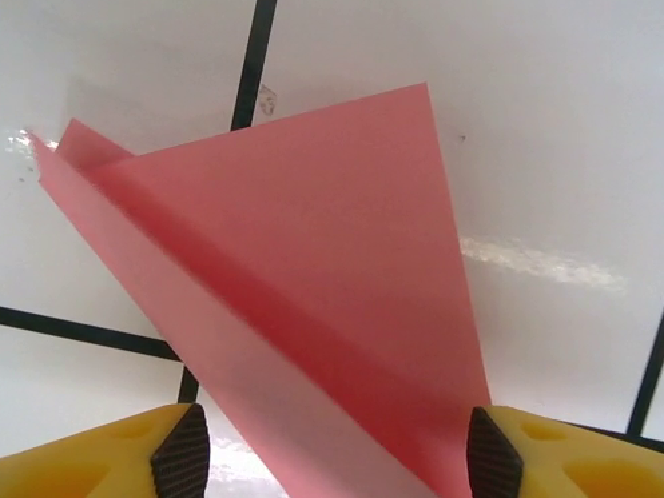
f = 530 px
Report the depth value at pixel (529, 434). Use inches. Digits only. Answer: 3.1
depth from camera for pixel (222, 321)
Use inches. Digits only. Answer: 4.3
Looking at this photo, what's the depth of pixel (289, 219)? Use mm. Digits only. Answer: 108
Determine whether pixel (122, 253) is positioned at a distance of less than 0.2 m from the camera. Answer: yes
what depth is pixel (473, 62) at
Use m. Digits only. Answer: 0.106
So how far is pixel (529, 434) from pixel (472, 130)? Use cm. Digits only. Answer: 6.0
